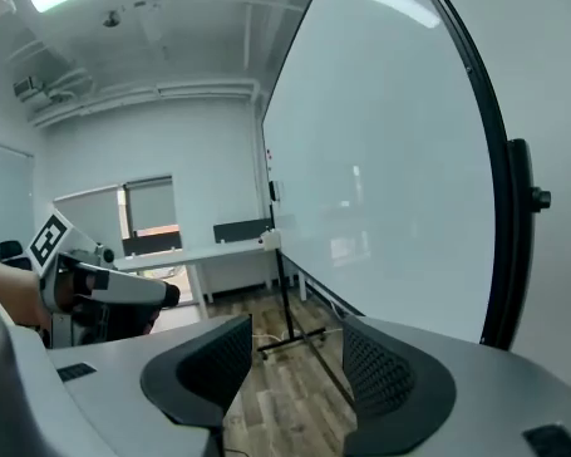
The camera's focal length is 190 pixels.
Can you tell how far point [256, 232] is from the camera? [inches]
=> Roughly 94.6 in.
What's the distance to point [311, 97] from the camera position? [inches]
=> 18.9 in from the camera.
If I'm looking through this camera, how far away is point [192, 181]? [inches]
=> 89.8 in from the camera.
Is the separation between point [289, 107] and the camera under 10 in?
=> No.
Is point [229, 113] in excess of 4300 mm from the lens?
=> No.
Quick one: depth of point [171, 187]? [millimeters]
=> Its depth is about 2270 mm.
